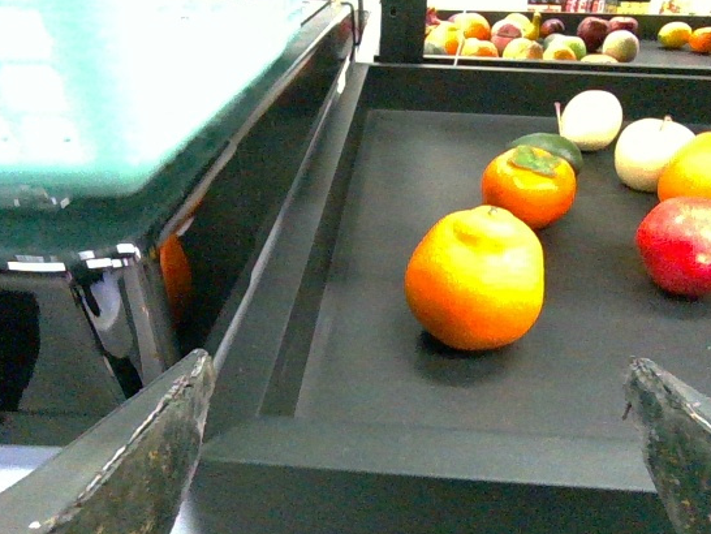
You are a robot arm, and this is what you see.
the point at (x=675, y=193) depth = 0.495 meters
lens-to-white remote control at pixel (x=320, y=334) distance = White remote control not visible
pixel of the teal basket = (x=126, y=63)
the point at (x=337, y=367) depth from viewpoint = 0.337 meters
